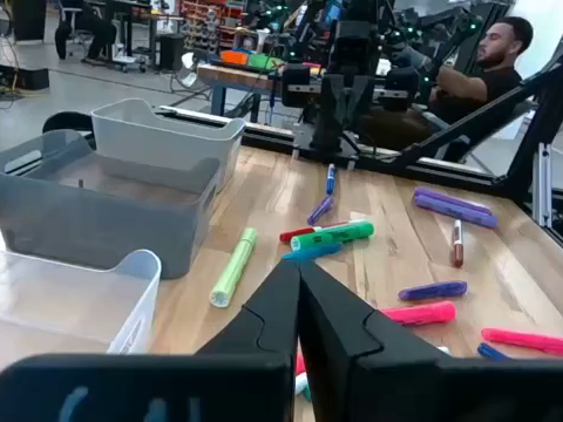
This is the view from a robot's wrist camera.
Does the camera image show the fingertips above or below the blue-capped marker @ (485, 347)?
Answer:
The fingertips appear above the blue-capped marker @ (485, 347) in the camera image.
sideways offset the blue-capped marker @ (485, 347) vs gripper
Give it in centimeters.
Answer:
For the blue-capped marker @ (485, 347): 18 centimetres to the right.
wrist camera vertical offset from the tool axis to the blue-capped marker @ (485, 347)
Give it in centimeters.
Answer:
You need 17 centimetres down.
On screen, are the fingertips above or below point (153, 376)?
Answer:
In the camera image, the fingertips are above point (153, 376).
